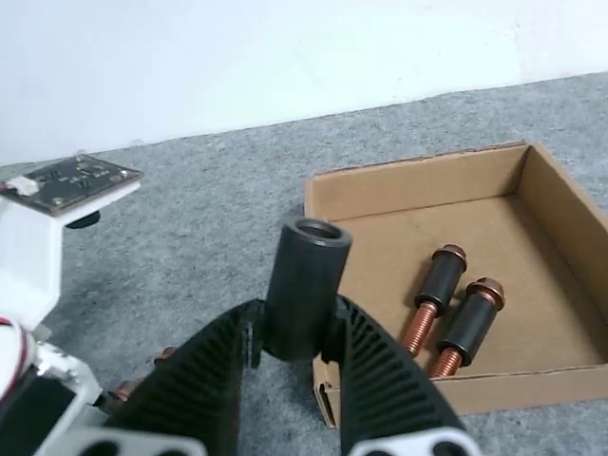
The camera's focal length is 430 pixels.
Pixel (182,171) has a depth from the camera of 41.2 cm.
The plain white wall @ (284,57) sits 42.0 cm from the camera.
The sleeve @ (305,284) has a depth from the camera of 11.4 cm.
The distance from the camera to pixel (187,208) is 36.3 cm.
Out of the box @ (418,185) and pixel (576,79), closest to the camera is the box @ (418,185).
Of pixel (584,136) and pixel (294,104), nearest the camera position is pixel (584,136).
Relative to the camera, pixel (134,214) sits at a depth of 37.0 cm.
